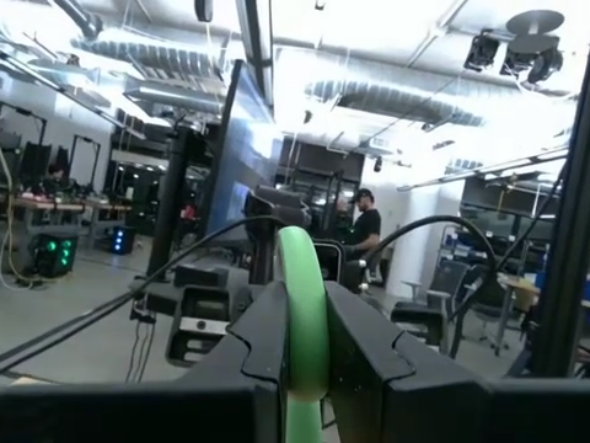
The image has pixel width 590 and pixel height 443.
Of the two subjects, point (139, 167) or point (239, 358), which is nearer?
point (239, 358)

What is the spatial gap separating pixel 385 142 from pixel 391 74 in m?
1.59

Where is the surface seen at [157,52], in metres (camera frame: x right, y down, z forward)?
(-1.537, -1.893, 4.341)

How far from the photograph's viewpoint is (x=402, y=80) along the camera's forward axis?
168.86 inches

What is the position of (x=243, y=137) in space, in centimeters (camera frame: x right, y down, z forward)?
(-13.5, -22.1, 103.9)

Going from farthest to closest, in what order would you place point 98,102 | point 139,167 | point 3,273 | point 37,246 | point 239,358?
point 139,167, point 98,102, point 37,246, point 3,273, point 239,358

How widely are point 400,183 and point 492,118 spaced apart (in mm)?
1701

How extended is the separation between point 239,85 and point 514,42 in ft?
11.00

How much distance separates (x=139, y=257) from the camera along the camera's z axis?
19.377 feet

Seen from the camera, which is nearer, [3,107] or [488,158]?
[3,107]

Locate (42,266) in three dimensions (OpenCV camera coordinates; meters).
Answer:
(-2.874, 0.510, 4.276)

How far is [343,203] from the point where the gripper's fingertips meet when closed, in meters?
5.65

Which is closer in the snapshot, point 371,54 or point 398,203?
point 371,54

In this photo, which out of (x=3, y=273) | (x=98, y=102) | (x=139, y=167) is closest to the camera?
(x=3, y=273)

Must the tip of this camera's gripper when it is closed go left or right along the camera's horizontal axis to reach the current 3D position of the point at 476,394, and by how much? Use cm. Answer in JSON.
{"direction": "right", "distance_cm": 1.7}

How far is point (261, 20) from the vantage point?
295.1cm

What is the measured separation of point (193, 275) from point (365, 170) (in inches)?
201.11

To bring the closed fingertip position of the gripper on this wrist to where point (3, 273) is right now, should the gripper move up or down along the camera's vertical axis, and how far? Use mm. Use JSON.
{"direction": "down", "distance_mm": 527}

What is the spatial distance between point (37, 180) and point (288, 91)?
3107mm

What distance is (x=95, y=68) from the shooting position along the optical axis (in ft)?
16.44

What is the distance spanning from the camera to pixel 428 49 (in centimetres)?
396.6

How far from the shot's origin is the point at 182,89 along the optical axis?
517.5 cm

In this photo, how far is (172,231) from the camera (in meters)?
0.99

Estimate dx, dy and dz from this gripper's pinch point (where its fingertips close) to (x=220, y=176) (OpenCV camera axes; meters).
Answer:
(-0.172, -0.123, 0.791)

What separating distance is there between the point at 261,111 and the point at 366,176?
15.745 ft

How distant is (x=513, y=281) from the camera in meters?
5.05

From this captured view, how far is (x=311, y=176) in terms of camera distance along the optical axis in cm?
572.2
